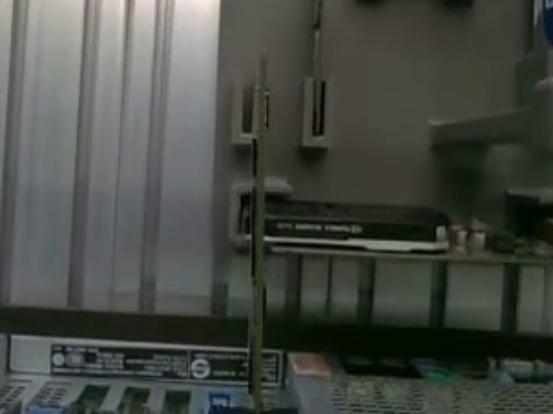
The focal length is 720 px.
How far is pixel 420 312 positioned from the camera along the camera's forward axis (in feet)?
1.32

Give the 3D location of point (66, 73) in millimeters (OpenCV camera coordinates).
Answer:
(-115, -73, 382)

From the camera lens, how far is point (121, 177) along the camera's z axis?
0.39 meters

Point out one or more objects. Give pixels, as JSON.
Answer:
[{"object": "ram", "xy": [263, 225]}]

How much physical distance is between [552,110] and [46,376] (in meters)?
0.27

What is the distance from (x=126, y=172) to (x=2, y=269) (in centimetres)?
8.6

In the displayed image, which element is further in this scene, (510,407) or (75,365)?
(75,365)

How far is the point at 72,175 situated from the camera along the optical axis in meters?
0.38

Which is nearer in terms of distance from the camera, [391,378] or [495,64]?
[391,378]

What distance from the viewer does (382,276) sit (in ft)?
1.31

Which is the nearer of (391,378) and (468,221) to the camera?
(391,378)

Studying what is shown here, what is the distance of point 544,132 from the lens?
26.2 cm

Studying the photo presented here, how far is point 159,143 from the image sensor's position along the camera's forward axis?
38.7 centimetres

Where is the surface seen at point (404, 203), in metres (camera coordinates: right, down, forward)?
(0.068, -0.002, 0.393)

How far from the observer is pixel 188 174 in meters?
0.39

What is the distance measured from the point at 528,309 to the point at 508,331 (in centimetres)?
1.6

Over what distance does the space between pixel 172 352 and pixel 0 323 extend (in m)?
0.09

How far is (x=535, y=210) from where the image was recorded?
375 mm
